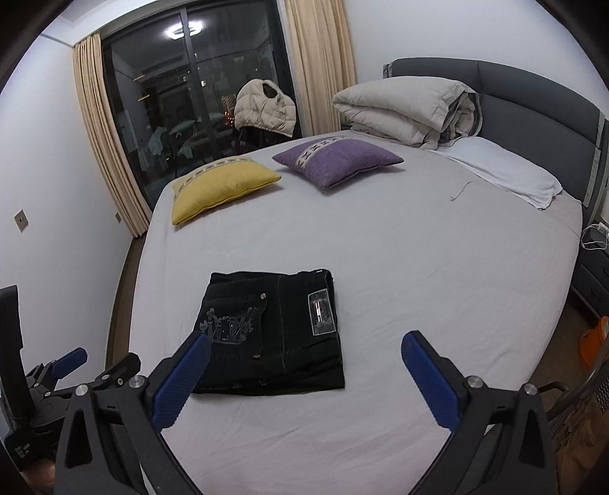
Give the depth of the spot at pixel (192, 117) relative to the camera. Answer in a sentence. The camera sees the spot at pixel (192, 117) at a depth of 7.2 ft.
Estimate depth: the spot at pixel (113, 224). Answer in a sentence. The distance between the camera and the spot at pixel (113, 224) comes out to 5.5 ft.
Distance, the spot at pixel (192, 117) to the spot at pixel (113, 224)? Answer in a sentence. distance from the spot at pixel (192, 117) to the spot at pixel (113, 224) is roughly 5.0 ft
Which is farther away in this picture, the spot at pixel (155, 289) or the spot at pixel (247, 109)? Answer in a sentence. Ranking the spot at pixel (155, 289) and the spot at pixel (247, 109) by depth, the farther comes out as the spot at pixel (247, 109).
